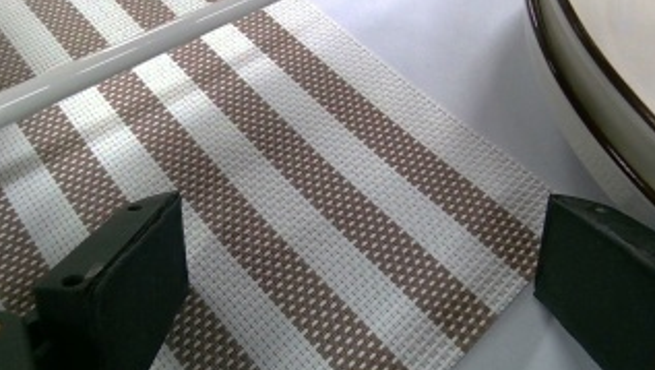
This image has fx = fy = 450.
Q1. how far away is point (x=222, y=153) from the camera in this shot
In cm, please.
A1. 11.7

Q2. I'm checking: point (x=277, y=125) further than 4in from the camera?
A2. yep

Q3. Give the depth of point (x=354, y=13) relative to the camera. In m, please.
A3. 0.146

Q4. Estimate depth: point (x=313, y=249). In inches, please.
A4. 4.1

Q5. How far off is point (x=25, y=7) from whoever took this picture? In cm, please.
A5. 14.4

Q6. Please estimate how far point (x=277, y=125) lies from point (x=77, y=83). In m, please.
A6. 0.052

